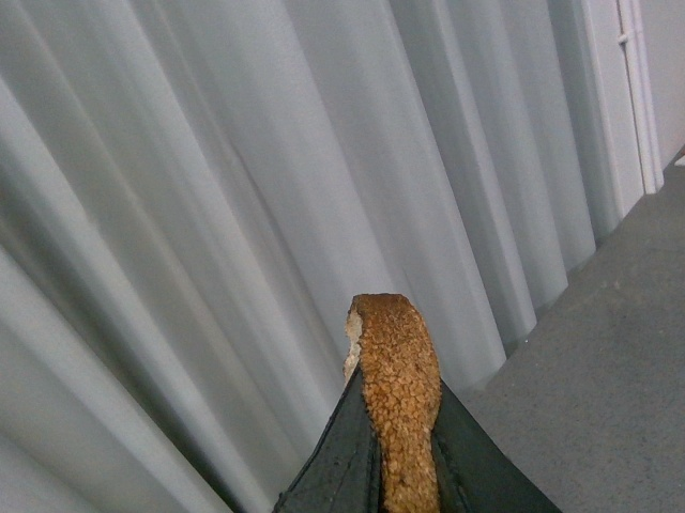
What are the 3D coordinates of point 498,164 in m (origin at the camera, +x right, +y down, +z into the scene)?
(0.238, -0.150, 0.651)

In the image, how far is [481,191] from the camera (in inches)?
24.19

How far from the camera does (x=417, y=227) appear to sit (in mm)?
585

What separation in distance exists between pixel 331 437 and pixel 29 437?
39.5 centimetres

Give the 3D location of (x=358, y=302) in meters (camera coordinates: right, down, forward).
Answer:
(0.004, 0.010, 0.101)

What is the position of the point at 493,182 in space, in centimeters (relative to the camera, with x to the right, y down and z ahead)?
(21.8, -11.5, 61.3)

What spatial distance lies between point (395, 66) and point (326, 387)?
387 millimetres

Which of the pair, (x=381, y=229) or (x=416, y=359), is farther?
(x=381, y=229)

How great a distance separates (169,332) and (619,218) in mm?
875

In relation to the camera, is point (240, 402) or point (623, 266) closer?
point (240, 402)

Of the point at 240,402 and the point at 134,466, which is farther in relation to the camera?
the point at 240,402

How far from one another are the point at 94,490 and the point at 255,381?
0.19m

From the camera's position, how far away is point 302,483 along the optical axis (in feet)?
0.20

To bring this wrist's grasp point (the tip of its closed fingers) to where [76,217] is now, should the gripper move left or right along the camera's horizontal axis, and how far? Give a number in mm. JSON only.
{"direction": "left", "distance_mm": 242}

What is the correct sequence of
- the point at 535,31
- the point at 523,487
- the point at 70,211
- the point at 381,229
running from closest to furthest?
1. the point at 523,487
2. the point at 70,211
3. the point at 381,229
4. the point at 535,31

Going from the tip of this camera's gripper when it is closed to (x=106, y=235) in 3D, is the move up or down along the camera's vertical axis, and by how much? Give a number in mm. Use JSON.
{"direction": "up", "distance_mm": 46}

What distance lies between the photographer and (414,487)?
66mm

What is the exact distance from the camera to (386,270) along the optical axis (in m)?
0.52

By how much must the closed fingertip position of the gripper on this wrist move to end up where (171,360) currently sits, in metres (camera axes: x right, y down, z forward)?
(-0.173, 0.073, 0.309)

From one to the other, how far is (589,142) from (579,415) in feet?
1.67

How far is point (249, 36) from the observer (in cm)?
43.7

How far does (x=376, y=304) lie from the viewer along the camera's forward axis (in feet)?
0.32

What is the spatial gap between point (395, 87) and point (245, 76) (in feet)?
0.57

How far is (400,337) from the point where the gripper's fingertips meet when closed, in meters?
0.01

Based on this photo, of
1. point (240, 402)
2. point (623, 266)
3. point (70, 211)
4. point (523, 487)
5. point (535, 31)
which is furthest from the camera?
point (623, 266)

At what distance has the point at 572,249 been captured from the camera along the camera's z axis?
0.79 metres

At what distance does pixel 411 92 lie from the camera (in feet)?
1.67
